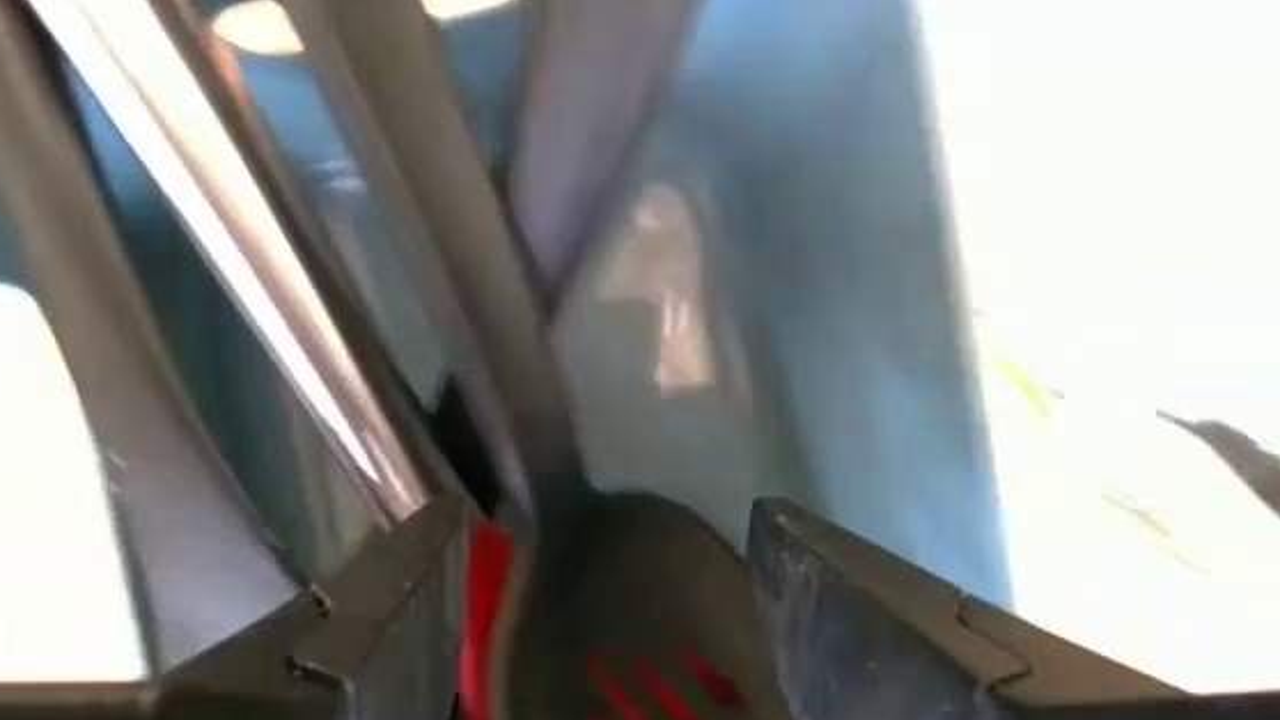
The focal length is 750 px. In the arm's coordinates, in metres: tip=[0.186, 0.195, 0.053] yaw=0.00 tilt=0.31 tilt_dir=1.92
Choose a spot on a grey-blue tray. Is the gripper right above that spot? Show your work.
Grey-blue tray: at (781, 340)
Spot straight below the gripper: (622, 460)
Gap right in the image ≈ 0.036 m
Gap up in the image ≈ 0.028 m
Image right, in the arm's axes = (cos(yaw), sin(yaw)) = (cos(0.00), sin(0.00)) = (1.000, 0.000)
Image up, in the arm's axes = (-sin(yaw), cos(yaw)) = (0.000, 1.000)
Move = gap right × image right + gap up × image up = 0.036 × (1.000, 0.000) + 0.028 × (0.000, 1.000) = (0.036, 0.028) m
Goal = tip + move = (0.186, 0.195) + (0.036, 0.028) = (0.222, 0.223) m
Distance to move = √(0.036² + 0.028²) = 0.046 m
Lined up (within 0.02 m)? 0.046 ≥ 0.02, so no
